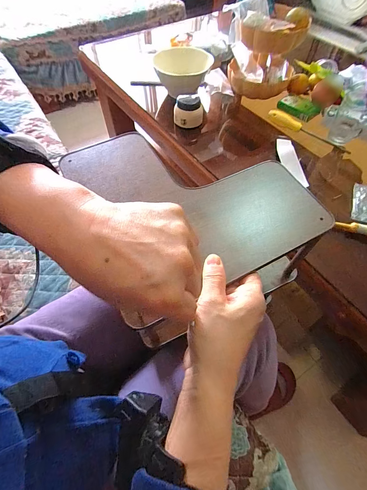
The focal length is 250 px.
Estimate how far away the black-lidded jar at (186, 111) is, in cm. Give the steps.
Edges: (188, 94), (188, 129)
Real span parallel to the image plane ~ 10.1 cm
Apparent span = 129 - 94 = 35 px
Distance from the camera = focal length * real span / apparent span = 250 * 10.1 / 35 = 72.1 cm
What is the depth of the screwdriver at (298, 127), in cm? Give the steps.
Edges: (268, 116), (349, 151)
Real span parallel to the image plane ~ 25.4 cm
Apparent span = sqrt((349 - 268)**2 + (151 - 116)**2) = 88 px
Distance from the camera = focal length * real span / apparent span = 250 * 25.4 / 88 = 72.2 cm
